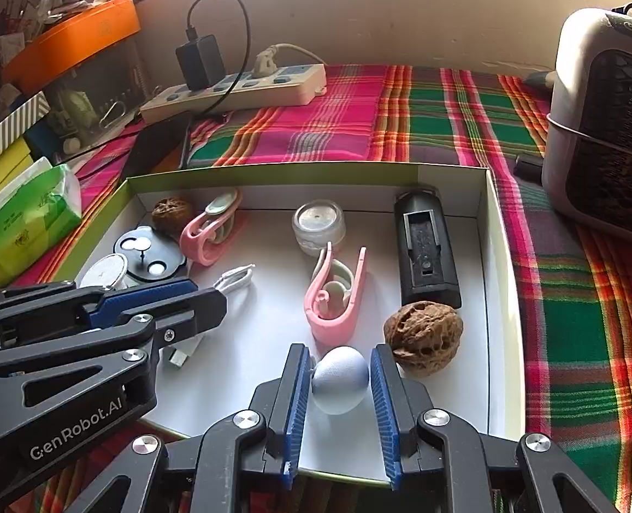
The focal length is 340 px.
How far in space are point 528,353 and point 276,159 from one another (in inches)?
8.64

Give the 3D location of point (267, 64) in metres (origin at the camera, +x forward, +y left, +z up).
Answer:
(0.353, 0.060, 0.231)

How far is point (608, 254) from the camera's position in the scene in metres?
0.14

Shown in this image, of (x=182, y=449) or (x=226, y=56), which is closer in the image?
(x=182, y=449)

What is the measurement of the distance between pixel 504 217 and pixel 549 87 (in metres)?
0.24

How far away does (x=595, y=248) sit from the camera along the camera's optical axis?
0.487 feet

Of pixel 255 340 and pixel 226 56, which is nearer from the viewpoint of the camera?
pixel 255 340

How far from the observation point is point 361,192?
0.18m

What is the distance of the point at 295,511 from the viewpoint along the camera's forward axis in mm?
99

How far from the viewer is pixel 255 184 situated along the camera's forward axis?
19.7cm

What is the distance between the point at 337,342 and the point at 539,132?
26.7 cm

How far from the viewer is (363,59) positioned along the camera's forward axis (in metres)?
0.42

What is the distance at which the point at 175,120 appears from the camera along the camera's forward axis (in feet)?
1.15

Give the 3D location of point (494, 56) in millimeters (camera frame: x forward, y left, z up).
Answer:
(356, -240, 281)

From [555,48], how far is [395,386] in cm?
49.3

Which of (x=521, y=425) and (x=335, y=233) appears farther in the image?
(x=335, y=233)

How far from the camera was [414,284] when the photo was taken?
0.439ft
